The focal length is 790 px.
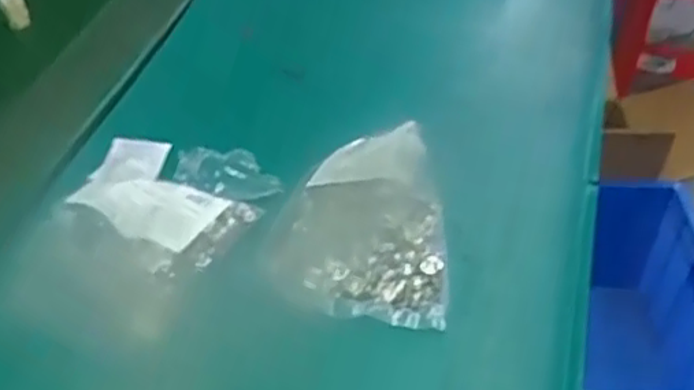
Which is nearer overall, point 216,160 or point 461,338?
point 461,338

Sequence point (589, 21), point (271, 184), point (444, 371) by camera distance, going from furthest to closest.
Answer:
point (589, 21), point (271, 184), point (444, 371)

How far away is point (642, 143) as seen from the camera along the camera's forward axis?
4.038ft

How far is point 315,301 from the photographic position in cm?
37.6

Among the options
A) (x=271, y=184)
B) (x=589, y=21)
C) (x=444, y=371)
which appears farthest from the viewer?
(x=589, y=21)

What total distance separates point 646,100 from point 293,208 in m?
1.30

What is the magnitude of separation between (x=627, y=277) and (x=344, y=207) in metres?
1.01

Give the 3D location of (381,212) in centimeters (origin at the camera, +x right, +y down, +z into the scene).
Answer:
(1.8, 0.9, 40.7)

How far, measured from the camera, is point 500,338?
1.215 feet

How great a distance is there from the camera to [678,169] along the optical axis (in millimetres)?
1808

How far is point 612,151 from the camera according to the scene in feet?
3.96

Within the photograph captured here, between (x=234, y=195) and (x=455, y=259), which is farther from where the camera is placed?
(x=234, y=195)

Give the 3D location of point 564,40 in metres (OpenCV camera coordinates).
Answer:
(0.227, -0.161, 0.821)

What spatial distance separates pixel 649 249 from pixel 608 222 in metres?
0.10

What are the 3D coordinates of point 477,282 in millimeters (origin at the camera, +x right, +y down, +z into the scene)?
(65, 44, 392)

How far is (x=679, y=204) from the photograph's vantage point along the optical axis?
1.23 meters

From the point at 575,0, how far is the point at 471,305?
0.43 m

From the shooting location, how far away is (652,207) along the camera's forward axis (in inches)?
48.02

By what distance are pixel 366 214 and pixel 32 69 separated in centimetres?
33.4

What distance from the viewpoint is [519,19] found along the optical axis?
737 mm

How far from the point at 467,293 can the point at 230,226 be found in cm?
12.6

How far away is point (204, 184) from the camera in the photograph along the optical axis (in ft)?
1.48

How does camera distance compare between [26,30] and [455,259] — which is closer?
[455,259]
